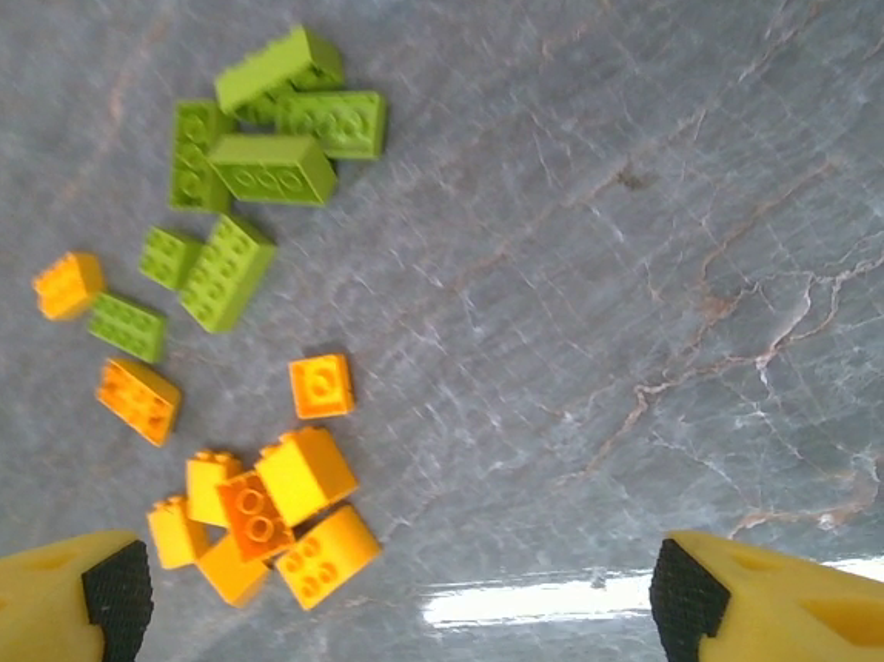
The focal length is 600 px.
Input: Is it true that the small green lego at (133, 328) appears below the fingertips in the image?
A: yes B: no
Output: B
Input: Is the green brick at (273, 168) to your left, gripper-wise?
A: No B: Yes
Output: B
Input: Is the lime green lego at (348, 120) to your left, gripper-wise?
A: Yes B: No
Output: A
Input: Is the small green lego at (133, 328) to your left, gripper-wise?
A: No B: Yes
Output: B
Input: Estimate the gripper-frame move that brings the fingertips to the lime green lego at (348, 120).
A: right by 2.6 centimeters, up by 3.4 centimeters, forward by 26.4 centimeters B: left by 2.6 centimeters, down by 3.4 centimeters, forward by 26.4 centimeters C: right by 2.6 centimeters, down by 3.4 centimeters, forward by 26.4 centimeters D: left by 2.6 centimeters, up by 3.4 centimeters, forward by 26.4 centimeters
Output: D
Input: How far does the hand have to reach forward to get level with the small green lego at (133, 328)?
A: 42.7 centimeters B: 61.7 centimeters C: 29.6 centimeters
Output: C
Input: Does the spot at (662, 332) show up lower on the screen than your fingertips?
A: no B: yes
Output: A
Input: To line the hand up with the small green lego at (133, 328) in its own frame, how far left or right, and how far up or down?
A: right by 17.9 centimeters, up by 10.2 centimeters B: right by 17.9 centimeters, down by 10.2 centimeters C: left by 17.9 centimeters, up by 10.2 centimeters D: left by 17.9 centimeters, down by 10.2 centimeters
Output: D
